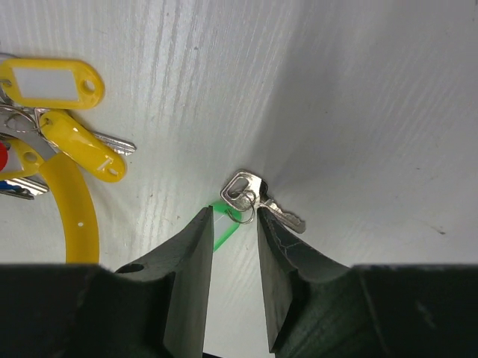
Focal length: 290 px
Question: Distance the end effector must still advance to draw even with the yellow tag at column 35, row 82? I need it in mm.
Answer: 40 millimetres

Question: How much lateral travel brings the tool tip in line with the yellow tag at column 35, row 82? I need it in mm.
Answer: left 93 millimetres

